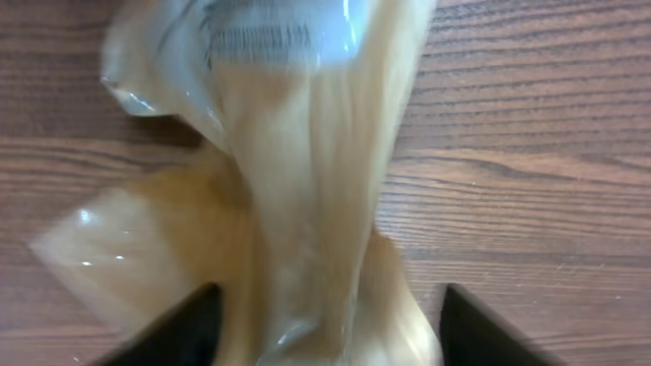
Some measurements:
Q: How far does the hand need to go straight ahead to be even with the packet at (249, 220) in cm?
A: 7.9 cm
Q: My fingers vs the packet at (249, 220): how far apart, left to right in cm?
A: left 4.0 cm
